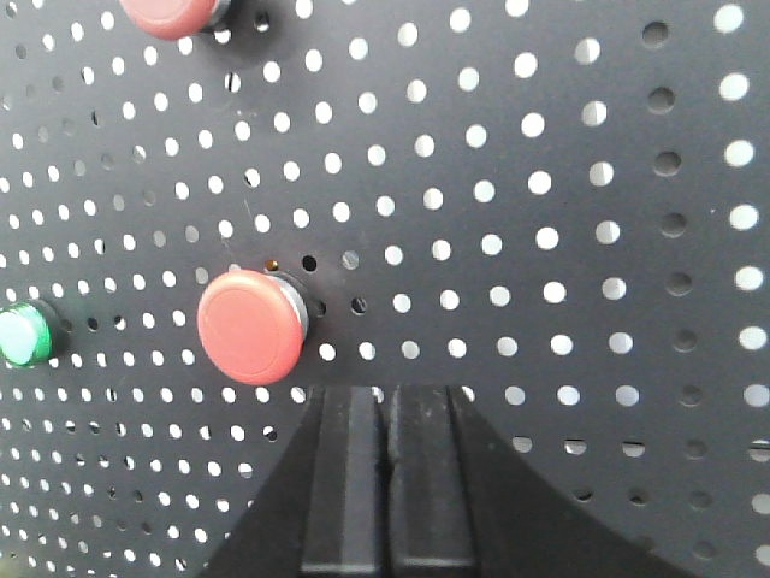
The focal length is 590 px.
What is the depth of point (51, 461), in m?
0.308
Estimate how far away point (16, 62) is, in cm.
25.8
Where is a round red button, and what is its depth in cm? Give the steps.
Pixel: (250, 326)
Opposite edges: (201, 297), (302, 349)
Size in pixels = sqrt((302 - 201)**2 + (349 - 297)**2) = 114 px
Actual size ~ 4.0 cm
Depth = focal length * actual size / size in pixels = 590 * 4.0 / 114 = 20.7 cm
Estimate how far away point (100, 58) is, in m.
0.238
